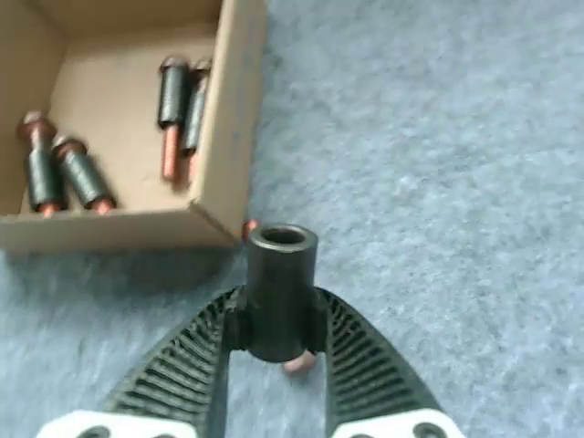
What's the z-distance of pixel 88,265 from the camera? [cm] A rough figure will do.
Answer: 23 cm
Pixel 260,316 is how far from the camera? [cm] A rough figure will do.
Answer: 11 cm
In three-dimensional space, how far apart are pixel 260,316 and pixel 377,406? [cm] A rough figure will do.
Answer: 4 cm
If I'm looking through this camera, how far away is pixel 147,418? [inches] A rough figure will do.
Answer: 3 in
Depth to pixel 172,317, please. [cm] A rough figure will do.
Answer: 21 cm
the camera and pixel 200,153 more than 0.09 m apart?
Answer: yes
